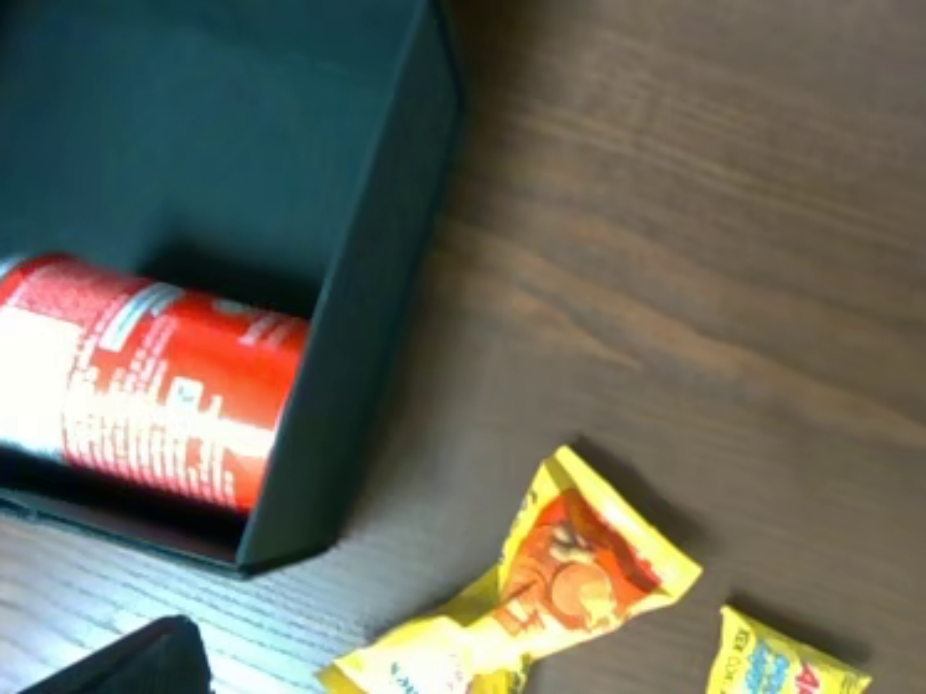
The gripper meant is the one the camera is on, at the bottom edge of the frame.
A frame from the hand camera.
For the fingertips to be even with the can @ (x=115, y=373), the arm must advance fourteen centimetres.
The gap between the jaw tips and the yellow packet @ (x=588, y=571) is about seventeen centimetres.
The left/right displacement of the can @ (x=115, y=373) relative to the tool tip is fourteen centimetres left.
